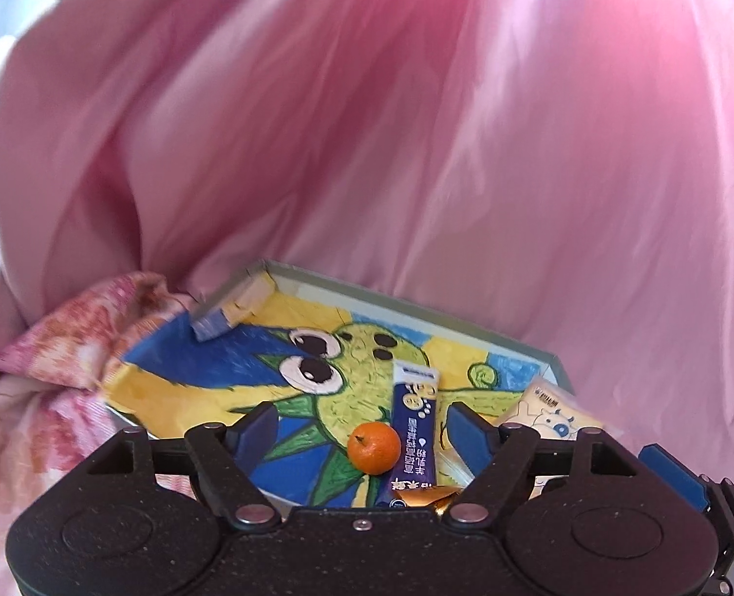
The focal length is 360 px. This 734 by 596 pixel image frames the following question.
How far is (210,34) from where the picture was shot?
0.211 m

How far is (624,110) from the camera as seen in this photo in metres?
0.279

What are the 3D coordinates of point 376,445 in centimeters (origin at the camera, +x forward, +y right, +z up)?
(21.6, 0.6, -9.2)

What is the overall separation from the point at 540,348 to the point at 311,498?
1.038 ft

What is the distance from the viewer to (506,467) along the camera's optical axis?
2.89 inches

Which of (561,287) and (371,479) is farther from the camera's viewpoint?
(561,287)

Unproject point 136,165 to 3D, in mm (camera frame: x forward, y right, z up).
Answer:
(245, -191, 114)

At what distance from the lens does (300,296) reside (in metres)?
0.395

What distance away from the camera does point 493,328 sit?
388 millimetres

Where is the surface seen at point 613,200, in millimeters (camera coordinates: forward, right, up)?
(323, 271, 112)

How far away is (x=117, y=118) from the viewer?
0.228m

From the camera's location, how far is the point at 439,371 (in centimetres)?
34.6

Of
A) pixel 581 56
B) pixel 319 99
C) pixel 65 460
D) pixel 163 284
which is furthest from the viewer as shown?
pixel 319 99

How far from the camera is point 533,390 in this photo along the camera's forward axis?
282mm

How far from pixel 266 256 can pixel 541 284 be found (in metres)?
0.305

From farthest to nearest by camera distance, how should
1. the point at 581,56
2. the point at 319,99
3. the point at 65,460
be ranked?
the point at 319,99 > the point at 581,56 > the point at 65,460

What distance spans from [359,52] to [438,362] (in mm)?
364

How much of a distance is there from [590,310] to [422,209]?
0.234 metres

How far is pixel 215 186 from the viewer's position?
321 mm

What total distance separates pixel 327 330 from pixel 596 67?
1.274 feet

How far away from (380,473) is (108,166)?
12.79 inches

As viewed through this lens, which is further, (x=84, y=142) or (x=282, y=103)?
(x=282, y=103)

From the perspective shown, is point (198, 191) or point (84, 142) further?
point (198, 191)
